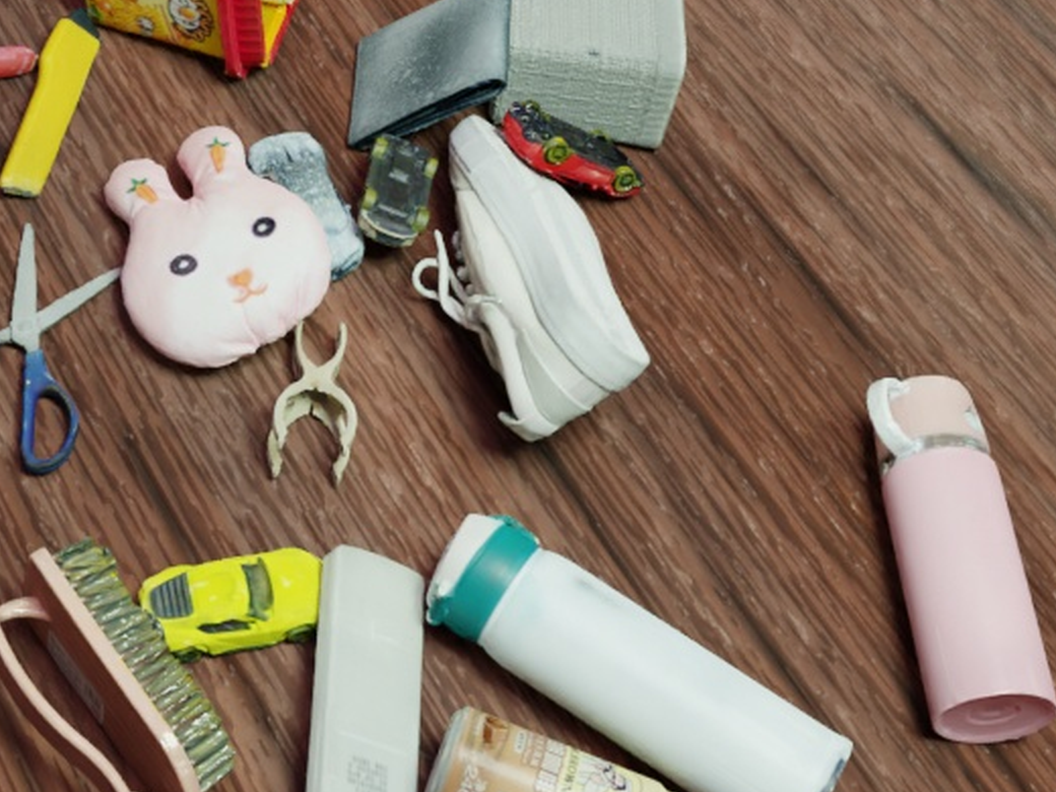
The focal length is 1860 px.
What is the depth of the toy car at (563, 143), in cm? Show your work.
Opposite edges: (501, 120), (643, 185)
Actual size ≈ 9.8 cm
Size in the image = √((643 - 501)² + (185 - 120)²) = 156 px
Distance = focal length × actual size / size in the image = 1860 × 9.8 / 156 = 116.8 cm
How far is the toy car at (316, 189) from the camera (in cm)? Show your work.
Opposite edges: (260, 139), (358, 267)
Actual size ≈ 9.8 cm
Size in the image = √((358 - 260)² + (267 - 139)²) = 161 px
Distance = focal length × actual size / size in the image = 1860 × 9.8 / 161 = 113.2 cm
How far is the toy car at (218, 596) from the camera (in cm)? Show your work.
Opposite edges: (139, 604), (321, 575)
Actual size ≈ 9.5 cm
Size in the image = √((321 - 139)² + (604 - 575)²) = 184 px
Distance = focal length × actual size / size in the image = 1860 × 9.5 / 184 = 96.0 cm
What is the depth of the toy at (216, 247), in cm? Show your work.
Opposite edges: (190, 134), (279, 339)
Actual size ≈ 13.0 cm
Size in the image = √((279 - 190)² + (339 - 134)²) = 223 px
Distance = focal length × actual size / size in the image = 1860 × 13.0 / 223 = 108.4 cm
